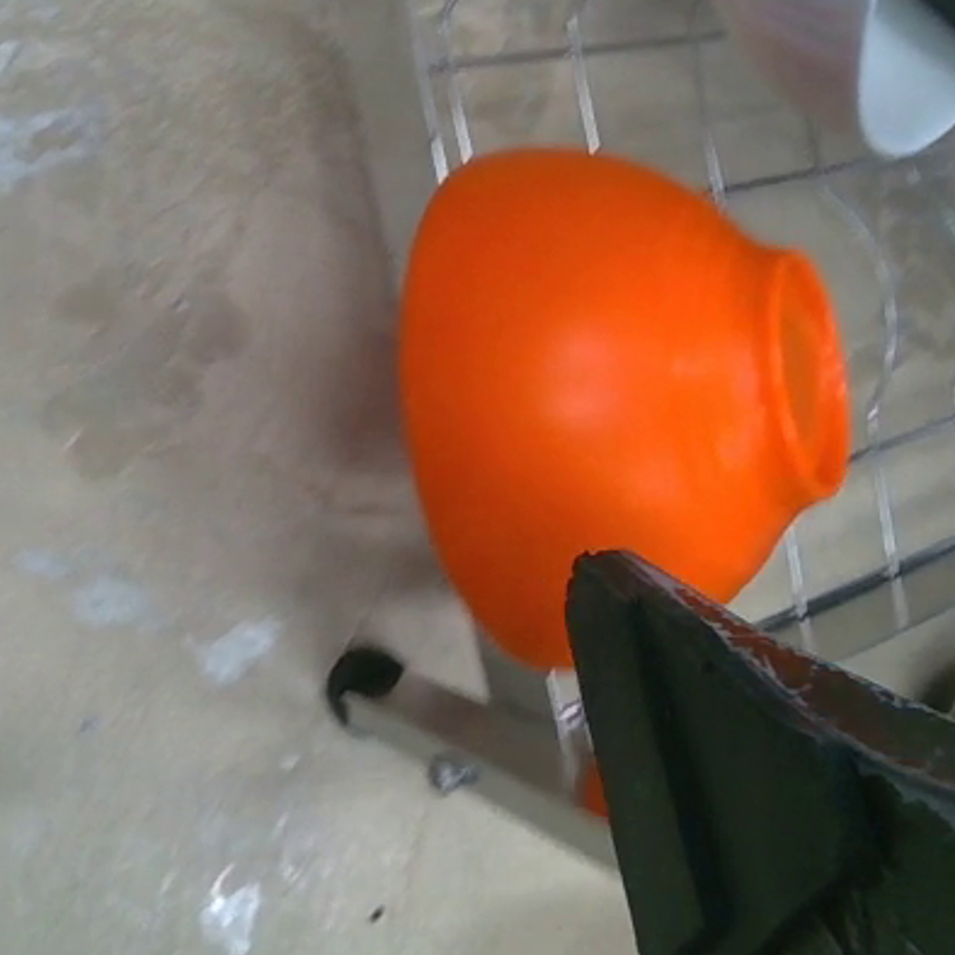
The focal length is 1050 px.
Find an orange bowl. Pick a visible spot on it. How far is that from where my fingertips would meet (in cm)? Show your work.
Where the fingertips would meet: pixel (293, 576), depth ≈ 14.8 cm
Orange bowl: pixel (621, 367), depth ≈ 17.5 cm
Forward = object depth - fingertip depth = 17.5 - 14.8 = 2.7 cm
Right of the fingertips ≈ 5.4 cm
Down from the fingertips ≈ -3.1 cm
Distance = sqrt(forward^2 + right^2 + down^2) = sqrt(2.7^2 + 5.4^2 + (-3.1)^2) = 6.8 cm
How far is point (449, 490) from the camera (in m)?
0.18
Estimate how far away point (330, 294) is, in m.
0.28
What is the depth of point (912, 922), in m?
0.07
